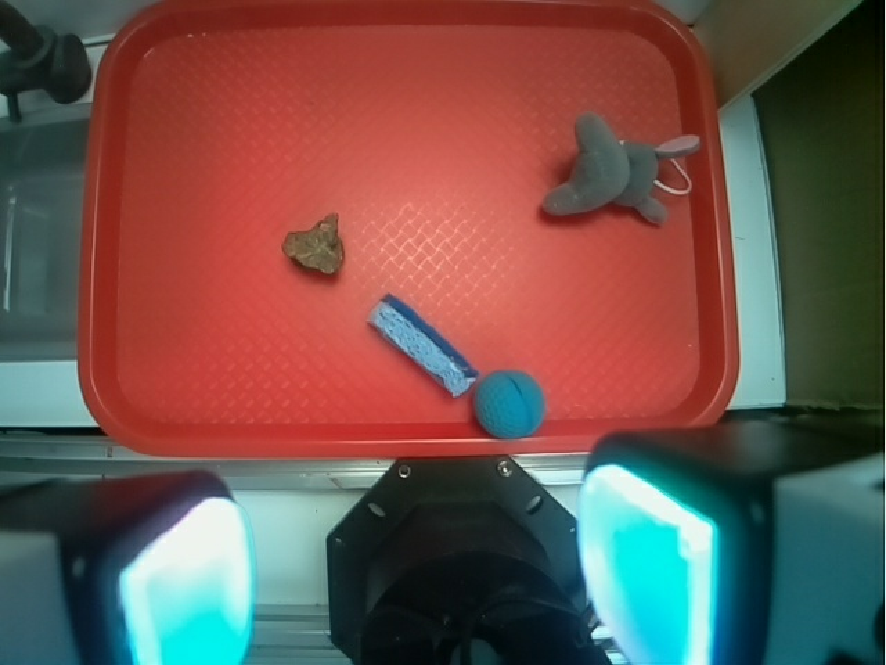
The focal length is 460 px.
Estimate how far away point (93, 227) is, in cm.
26.5
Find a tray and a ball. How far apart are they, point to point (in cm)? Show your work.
Tray: at (208, 403), depth ~ 27.6 cm
Ball: at (508, 403), depth ~ 25.3 cm
Offset in the image plane ~ 17.9 cm
Depth offset = 27.6 - 25.3 = 2.3 cm
Distance = sqrt(offset in the image plane**2 + depth offset**2) = sqrt(17.9**2 + 2.3**2) = 18.0 cm
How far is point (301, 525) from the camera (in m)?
0.28
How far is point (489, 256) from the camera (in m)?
0.28
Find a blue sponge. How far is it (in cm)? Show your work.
Position in the image: (420, 344)
Opposite edges: (376, 305), (471, 385)
Size in the image = sqrt((471 - 376)**2 + (385 - 305)**2) = 124 px
True size ~ 6.9 cm
Distance from the camera = focal length * true size / size in the image = 460 * 6.9 / 124 = 25.6 cm
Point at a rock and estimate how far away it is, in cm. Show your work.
Position in the image: (313, 247)
Opposite edges: (308, 228), (329, 277)
Size in the image = sqrt((329 - 308)**2 + (277 - 228)**2) = 53 px
True size ~ 2.9 cm
Distance from the camera = focal length * true size / size in the image = 460 * 2.9 / 53 = 25.2 cm
